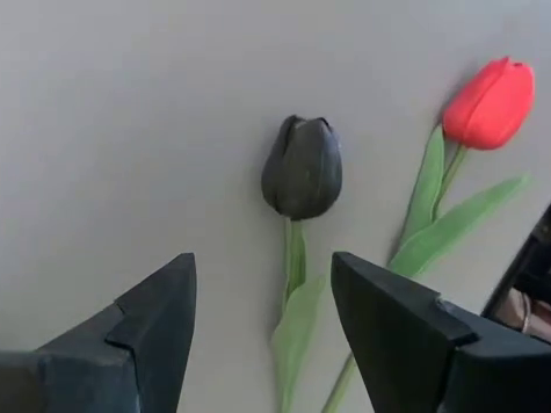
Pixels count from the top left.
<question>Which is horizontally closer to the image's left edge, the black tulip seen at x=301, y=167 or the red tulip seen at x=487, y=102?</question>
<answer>the black tulip</answer>
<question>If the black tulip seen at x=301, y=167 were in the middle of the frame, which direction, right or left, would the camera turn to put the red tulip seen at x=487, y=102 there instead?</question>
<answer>right</answer>
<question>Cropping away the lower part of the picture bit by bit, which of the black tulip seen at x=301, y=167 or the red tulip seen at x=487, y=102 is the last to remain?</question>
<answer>the red tulip</answer>
